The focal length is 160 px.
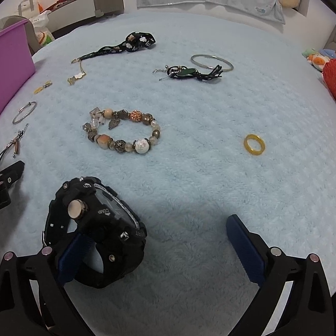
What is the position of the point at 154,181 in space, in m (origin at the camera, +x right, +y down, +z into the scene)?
(-0.010, 0.010, 0.115)

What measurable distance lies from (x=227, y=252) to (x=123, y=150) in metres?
0.110

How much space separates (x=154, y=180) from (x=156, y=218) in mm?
27

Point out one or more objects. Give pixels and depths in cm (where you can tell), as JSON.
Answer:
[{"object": "gold ring", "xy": [254, 145]}, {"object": "beaded bracelet", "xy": [122, 132]}, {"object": "chunky black watch", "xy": [94, 230], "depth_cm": 6.1}]

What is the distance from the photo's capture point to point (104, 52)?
24.3 cm

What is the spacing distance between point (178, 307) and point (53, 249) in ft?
0.276

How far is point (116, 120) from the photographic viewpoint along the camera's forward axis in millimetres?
145

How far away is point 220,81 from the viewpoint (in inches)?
7.34

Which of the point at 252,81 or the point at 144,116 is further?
the point at 252,81

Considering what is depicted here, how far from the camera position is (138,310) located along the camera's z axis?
0.236 feet

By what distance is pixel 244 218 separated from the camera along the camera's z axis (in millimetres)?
102

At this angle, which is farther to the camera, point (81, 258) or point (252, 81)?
point (252, 81)

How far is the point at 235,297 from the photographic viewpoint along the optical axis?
0.075 m

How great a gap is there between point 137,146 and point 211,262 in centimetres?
10.1

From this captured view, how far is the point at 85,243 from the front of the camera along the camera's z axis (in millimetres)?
81

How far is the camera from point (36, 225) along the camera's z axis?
9.3 cm

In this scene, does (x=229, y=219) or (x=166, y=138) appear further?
(x=166, y=138)

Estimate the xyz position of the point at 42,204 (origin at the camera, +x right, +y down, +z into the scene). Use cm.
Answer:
(-10.7, 3.0, 10.1)
